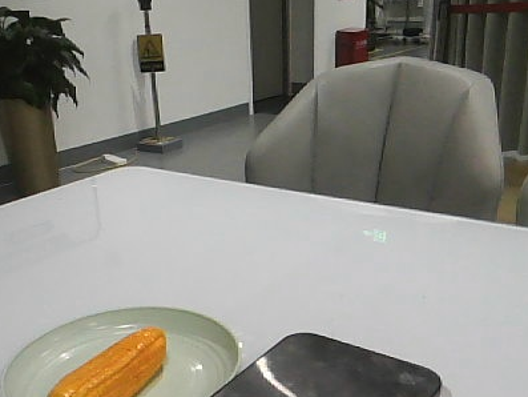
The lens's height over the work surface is 316 millimeters.
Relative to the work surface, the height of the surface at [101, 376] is 46 millimeters.
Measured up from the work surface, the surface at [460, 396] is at 0 millimeters.
